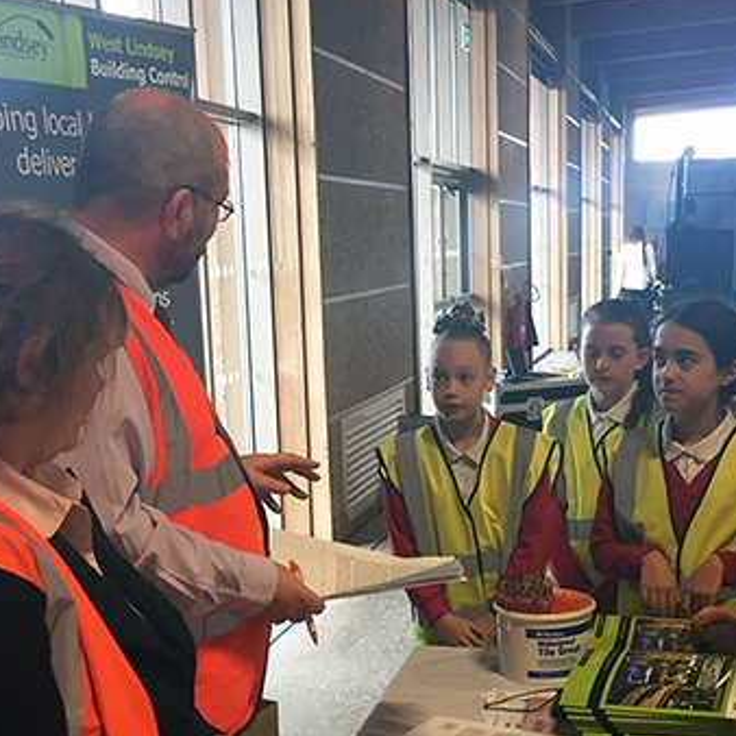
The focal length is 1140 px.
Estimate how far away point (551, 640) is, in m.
1.97
